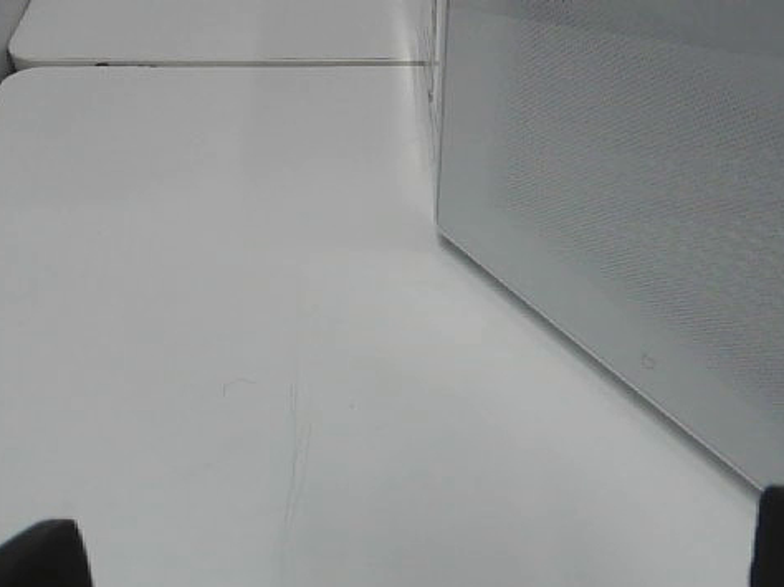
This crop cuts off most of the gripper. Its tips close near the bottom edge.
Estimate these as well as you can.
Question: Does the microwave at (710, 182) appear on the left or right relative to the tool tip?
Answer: Right

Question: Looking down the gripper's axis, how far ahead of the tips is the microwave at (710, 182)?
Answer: 0.259 m

